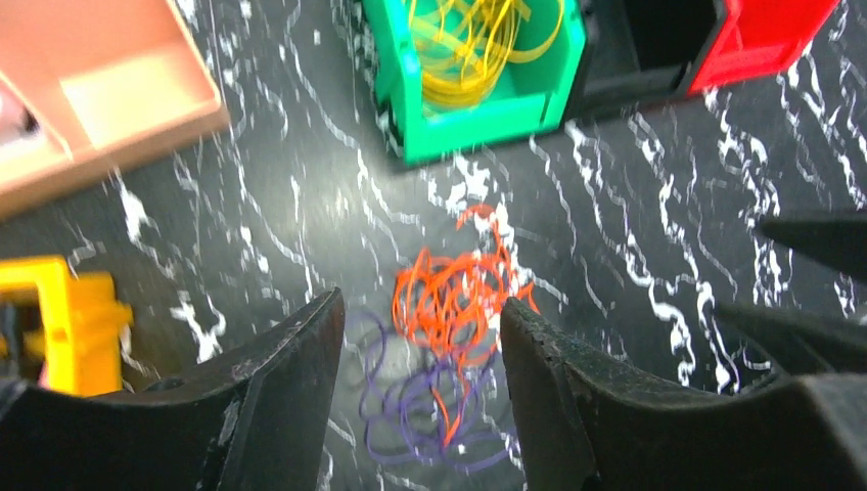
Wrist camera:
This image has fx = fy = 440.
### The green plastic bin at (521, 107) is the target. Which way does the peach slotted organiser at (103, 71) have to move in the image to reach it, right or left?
right

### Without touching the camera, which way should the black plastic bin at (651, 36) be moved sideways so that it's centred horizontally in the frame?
left

